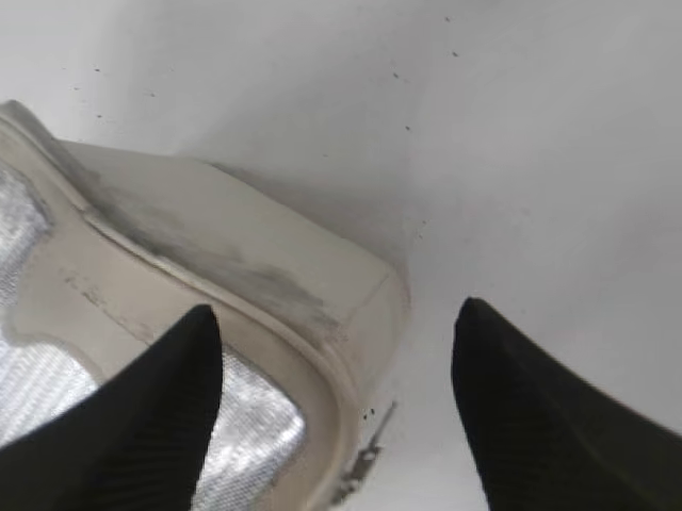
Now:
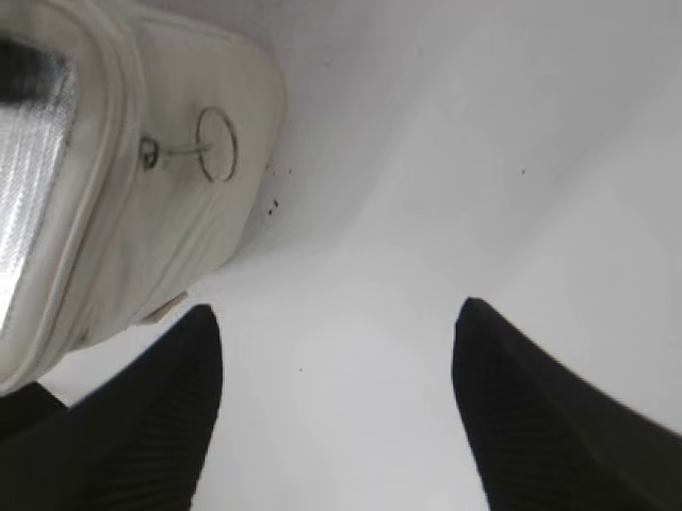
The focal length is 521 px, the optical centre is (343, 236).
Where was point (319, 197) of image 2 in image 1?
[435, 424]
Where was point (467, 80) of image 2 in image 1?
[608, 362]
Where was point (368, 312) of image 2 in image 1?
out of view
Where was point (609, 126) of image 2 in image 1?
out of view
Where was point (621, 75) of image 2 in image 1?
out of view
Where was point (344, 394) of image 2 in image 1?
out of view
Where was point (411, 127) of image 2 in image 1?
hidden
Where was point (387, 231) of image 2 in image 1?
hidden
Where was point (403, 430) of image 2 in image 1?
out of view
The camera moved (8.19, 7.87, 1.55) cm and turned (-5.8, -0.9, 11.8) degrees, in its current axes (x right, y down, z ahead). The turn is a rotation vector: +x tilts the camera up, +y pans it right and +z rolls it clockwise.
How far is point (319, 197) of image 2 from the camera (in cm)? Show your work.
Match in image 1: (435, 424)
Lens distortion: small
Without the rotation = (435, 424) rotated by (5.8, 0.9, -11.8) degrees = (471, 344)
Parallax in x = 471 - 319 = 152 px
Pixels from centre = 471 - 343 = 128 px
Depth = (focal length · move right - pixels from centre · move ahead) / parallax = (521 · 8.19 - 128 · 1.55) / 152 = (4266.99 - 198.4) / 152 = 4068.59 / 152 = 26.8 cm
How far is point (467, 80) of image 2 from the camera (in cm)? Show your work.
Match in image 1: (608, 362)
Lens distortion: small
Without the rotation = (608, 362) rotated by (5.8, 0.9, -11.8) degrees = (629, 252)
Parallax in y = 252 - 80 = 172 px
Pixels from centre = 252 - 236 = 16 px
Depth = (focal length · move down - pixels from centre · move ahead) / parallax = (521 · 7.87 - 16 · 1.55) / 172 = (4100.27 - 24.8) / 172 = 4075.47 / 172 = 23.7 cm
